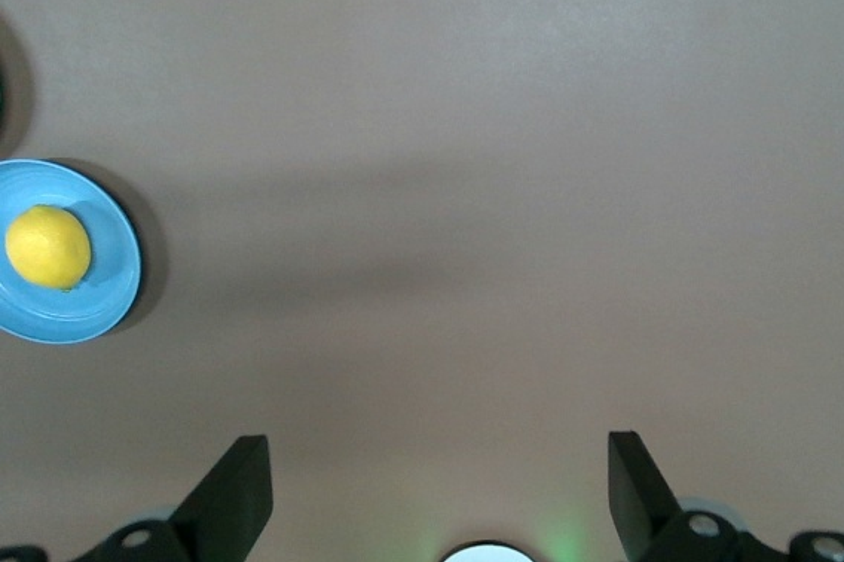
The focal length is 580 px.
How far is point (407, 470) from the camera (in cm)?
67.2
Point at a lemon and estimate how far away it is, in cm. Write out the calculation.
Location: (48, 243)
Edge pixels: (36, 282), (60, 210)
Apparent size = √((60 - 36)² + (282 - 210)²) = 76 px
Physical size ≈ 7.3 cm
Depth = focal length × physical size / apparent size = 580 × 7.3 / 76 = 55.7 cm
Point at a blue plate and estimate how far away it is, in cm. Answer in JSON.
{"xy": [40, 314], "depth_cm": 60.9}
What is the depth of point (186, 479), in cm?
67.7
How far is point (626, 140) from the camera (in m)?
0.577
